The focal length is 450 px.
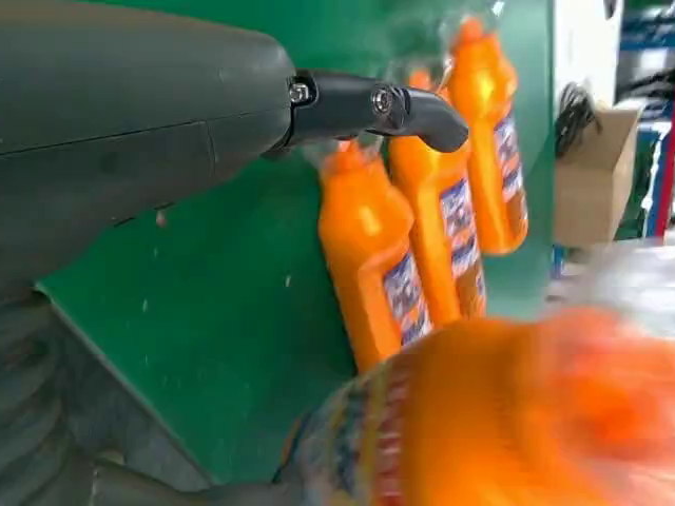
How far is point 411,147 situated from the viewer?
0.384 metres

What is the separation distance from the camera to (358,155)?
0.314 m

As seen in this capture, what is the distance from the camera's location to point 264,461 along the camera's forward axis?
1.186ft

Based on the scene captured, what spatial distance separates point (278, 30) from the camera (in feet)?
0.983

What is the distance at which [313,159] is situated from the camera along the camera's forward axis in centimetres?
33.4
